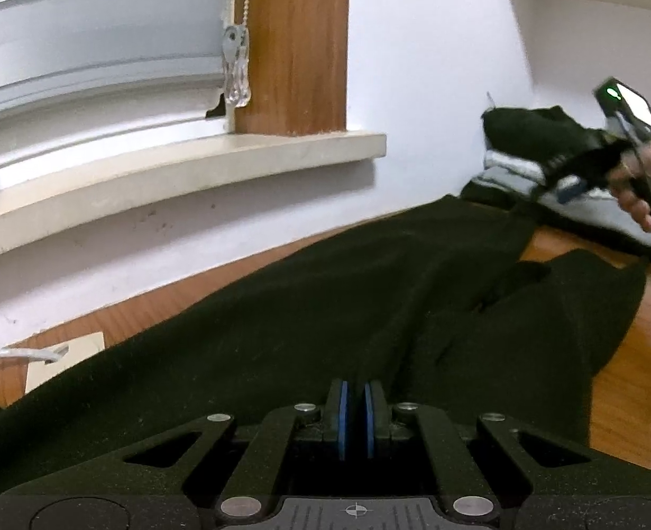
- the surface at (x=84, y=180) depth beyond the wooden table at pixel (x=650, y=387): 5 centimeters.
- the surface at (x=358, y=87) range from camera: 42 centimeters.
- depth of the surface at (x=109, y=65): 30 centimeters.
